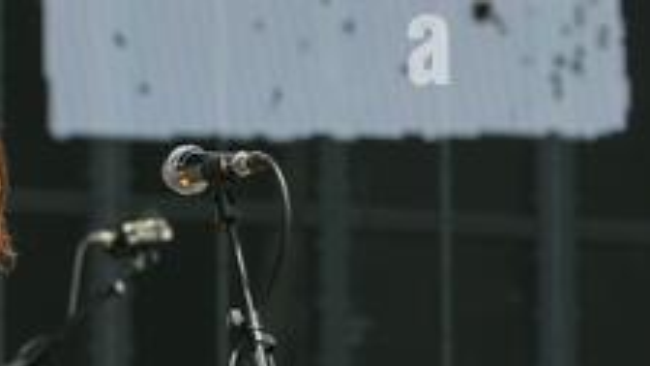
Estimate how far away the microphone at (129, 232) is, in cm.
1426.6
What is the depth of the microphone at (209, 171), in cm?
928.1
